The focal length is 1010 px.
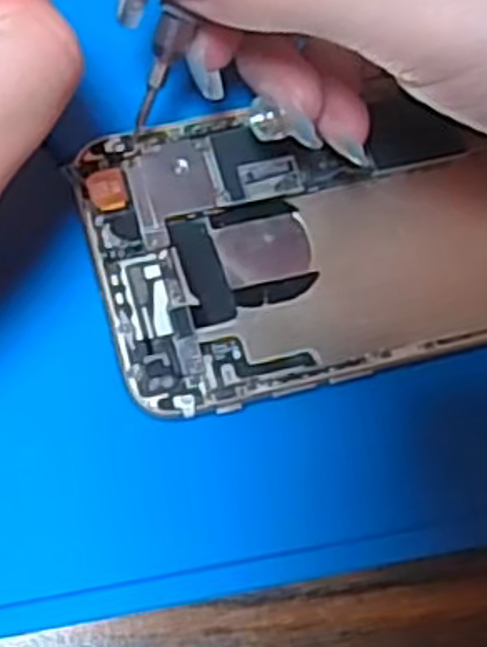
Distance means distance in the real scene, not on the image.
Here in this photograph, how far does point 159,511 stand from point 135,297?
1.80 inches

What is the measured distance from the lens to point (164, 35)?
0.677ft

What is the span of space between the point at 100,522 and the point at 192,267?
0.191 feet

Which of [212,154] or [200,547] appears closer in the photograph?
[200,547]

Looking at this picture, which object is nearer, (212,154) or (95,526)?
(95,526)

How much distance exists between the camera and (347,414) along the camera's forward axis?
0.22m

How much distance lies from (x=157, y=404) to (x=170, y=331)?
0.02m

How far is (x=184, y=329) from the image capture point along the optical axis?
0.22 metres

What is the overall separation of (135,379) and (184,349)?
1.3 centimetres

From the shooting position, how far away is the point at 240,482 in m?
0.21

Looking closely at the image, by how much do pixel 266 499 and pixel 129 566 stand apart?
3.1cm

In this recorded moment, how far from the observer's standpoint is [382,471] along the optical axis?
0.21m

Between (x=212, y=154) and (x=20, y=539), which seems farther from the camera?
(x=212, y=154)

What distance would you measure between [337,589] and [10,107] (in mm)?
117

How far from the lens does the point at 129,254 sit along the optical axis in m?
0.22

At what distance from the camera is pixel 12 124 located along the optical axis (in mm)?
157

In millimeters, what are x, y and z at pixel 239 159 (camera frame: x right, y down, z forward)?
(-1, -37, 229)

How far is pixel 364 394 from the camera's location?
0.716 ft

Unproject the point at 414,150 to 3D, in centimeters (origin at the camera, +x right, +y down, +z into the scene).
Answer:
(3.9, -3.9, 23.3)

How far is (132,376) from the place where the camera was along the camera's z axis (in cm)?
21.1

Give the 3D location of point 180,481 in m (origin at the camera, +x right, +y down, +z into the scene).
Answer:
(-0.013, 0.032, 0.209)
